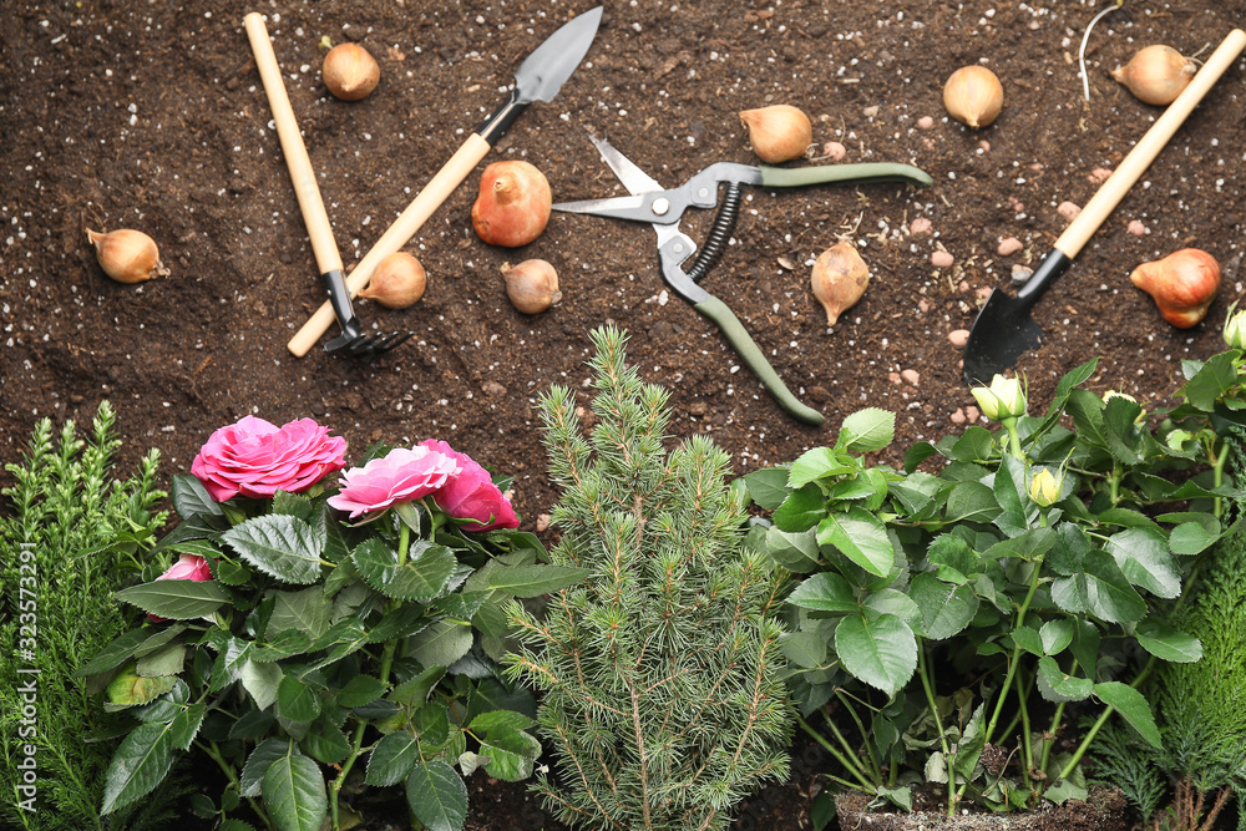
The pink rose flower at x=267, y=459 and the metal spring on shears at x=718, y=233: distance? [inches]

10.6

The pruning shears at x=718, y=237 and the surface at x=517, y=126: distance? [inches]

5.0

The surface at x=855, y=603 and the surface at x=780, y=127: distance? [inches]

11.0

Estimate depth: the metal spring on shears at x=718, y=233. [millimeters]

616

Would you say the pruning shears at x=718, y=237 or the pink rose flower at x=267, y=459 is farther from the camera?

pruning shears

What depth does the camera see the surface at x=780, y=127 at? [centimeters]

61.3

